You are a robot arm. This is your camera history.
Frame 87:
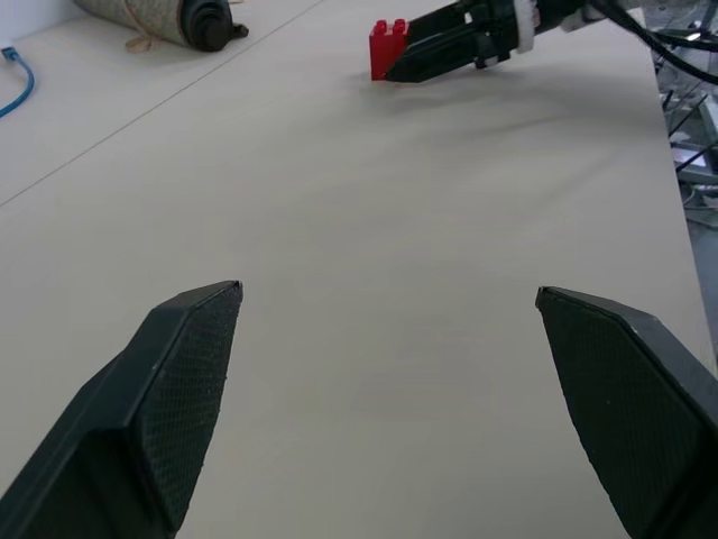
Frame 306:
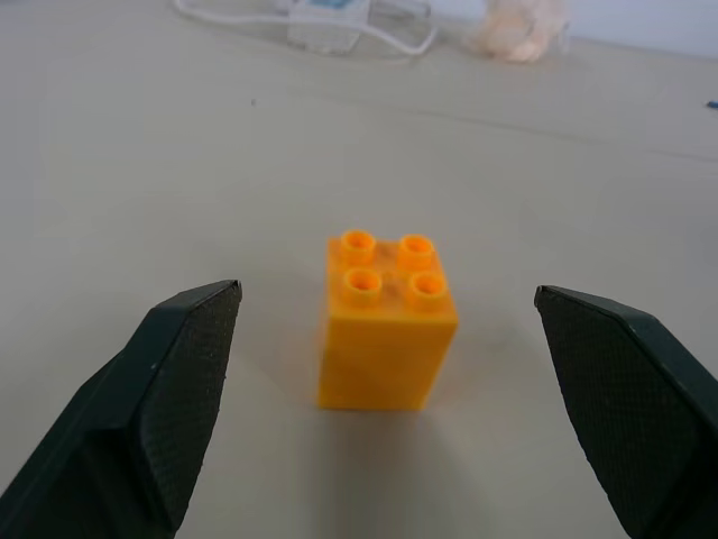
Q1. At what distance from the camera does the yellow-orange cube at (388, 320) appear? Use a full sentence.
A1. Along the camera's viewing axis, the yellow-orange cube at (388, 320) is 0.104 m out.

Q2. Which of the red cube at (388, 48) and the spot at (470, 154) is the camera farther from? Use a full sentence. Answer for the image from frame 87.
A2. In terms of distance to the camera, between the red cube at (388, 48) and the spot at (470, 154) the larger belongs to the red cube at (388, 48).

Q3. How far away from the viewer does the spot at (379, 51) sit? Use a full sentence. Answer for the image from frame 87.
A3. The estimated depth of the spot at (379, 51) from the camera is 0.369 m.

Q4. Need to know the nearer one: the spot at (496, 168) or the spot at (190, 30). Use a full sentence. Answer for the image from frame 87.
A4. Looking at the spot at (496, 168) and the spot at (190, 30), what sits nearer the lens is the spot at (496, 168).

